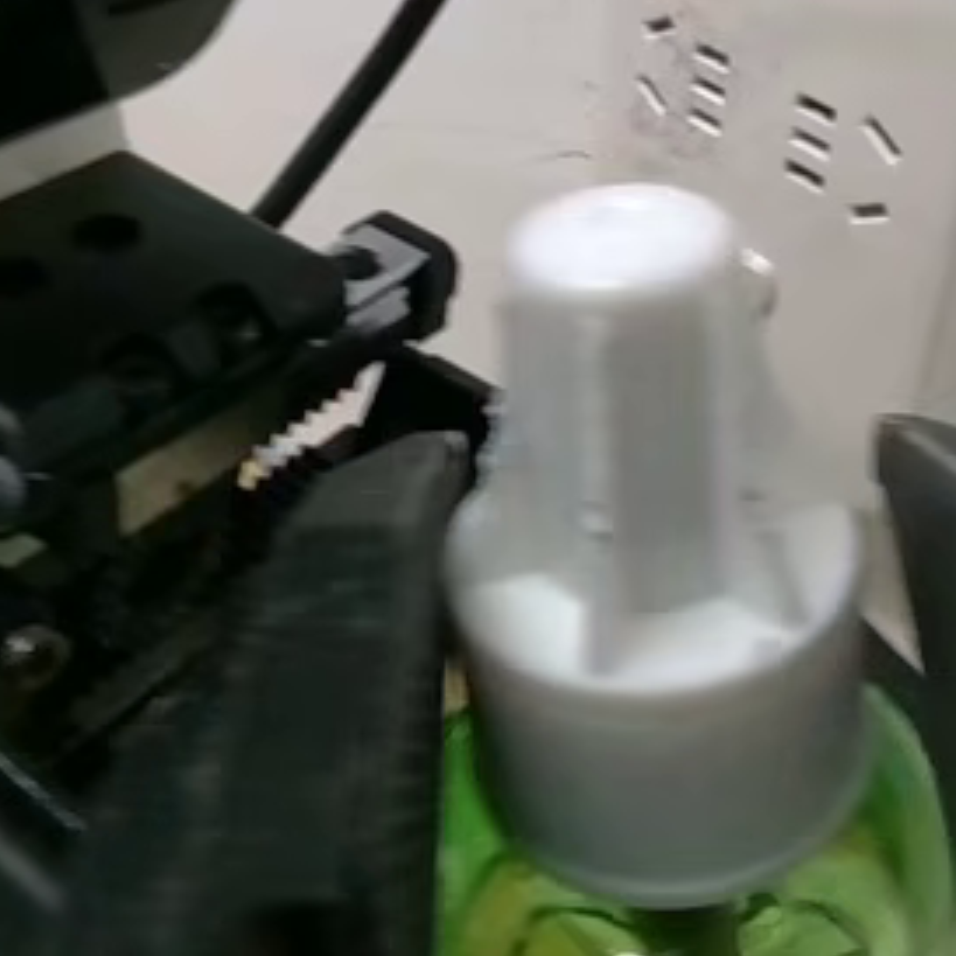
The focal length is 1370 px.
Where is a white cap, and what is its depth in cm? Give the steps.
Pixel: (653, 562)
Edge pixels: (641, 186), (666, 903)
Size in the image = √((666 - 641)² + (903 - 186)²) = 717 px
Real size ≈ 4.6 cm
Depth = focal length · real size / size in the image = 1370 · 4.6 / 717 = 8.8 cm
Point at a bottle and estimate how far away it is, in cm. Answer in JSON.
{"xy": [702, 891], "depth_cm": 8.7}
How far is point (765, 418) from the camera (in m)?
0.085
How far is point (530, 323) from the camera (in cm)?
8.1
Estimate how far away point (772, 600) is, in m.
0.082
